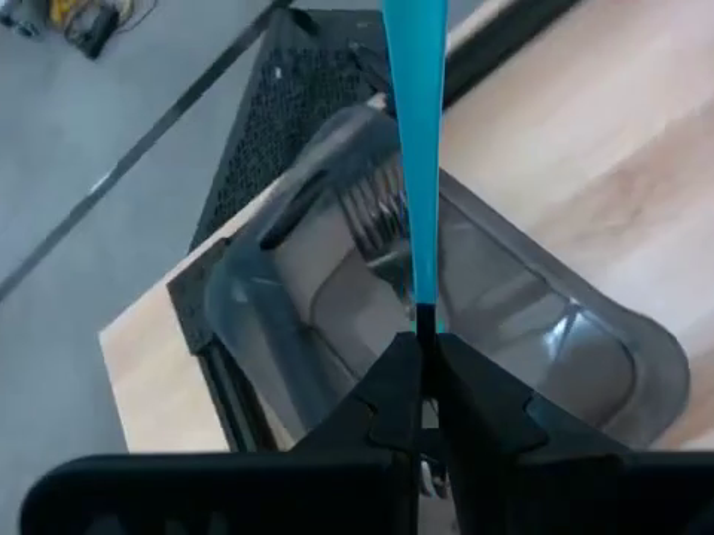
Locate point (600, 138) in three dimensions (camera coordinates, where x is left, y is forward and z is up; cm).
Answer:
(-13.5, 26.0, 7.2)

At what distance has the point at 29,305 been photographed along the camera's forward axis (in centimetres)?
226.1

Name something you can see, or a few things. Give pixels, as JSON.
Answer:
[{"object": "clear grey tray", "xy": [499, 318]}, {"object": "blue-handled utensil", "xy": [412, 149]}]

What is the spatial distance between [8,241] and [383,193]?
269.6 cm

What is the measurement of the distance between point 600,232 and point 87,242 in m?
2.280

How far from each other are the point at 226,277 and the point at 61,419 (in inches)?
81.84

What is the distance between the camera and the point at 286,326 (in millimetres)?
323

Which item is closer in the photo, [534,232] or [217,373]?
[534,232]

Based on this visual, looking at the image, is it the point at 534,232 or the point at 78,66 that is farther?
the point at 78,66

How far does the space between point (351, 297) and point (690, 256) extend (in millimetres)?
193

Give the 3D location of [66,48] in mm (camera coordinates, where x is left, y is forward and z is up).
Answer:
(1433, 2455, 1084)

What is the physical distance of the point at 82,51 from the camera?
2.322 m

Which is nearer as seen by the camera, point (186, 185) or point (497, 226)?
point (497, 226)

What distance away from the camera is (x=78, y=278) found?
2.117 meters

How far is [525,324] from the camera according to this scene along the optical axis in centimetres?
25.8

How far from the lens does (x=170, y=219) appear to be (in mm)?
1895

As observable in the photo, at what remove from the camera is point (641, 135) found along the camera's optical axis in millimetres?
250

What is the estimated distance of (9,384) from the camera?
7.282 ft
